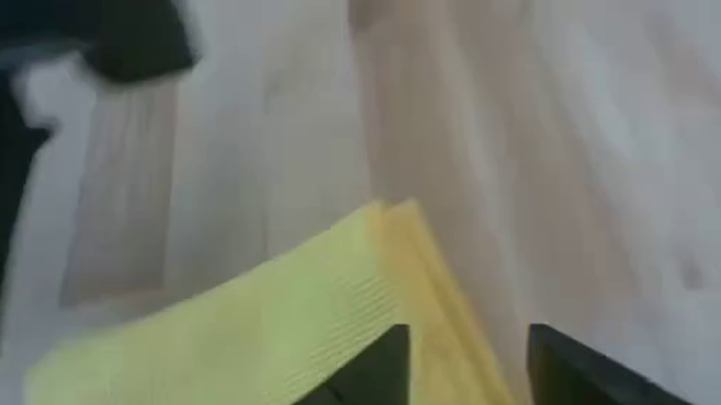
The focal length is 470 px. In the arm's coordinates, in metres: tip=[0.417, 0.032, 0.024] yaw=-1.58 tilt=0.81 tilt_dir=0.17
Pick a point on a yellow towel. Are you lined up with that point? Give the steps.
Yellow towel: pixel (197, 371)
Where the gripper would land if lowered straight down: (480, 370)
Offset right in the picture ≈ -0.095 m
Offset up in the picture ≈ 0.002 m
Picture right, in the arm's axes = (cos(yaw), sin(yaw)) = (cos(-1.58), sin(-1.58)) = (-0.009, -1.000)
Picture up, in the arm's axes = (-sin(yaw), cos(yaw)) = (1.000, -0.009)
Move = offset right × picture right + offset up × picture up = -0.095 × (-0.009, -1.000) + 0.002 × (1.000, -0.009) = (0.003, 0.095) m
New position = tip + move = (0.417, 0.032) + (0.003, 0.095) = (0.420, 0.127) m
Length of the move = √(0.003² + 0.095²) = 0.095 m
Lined up (within 0.02 m)? 0.095 ≥ 0.02, so no
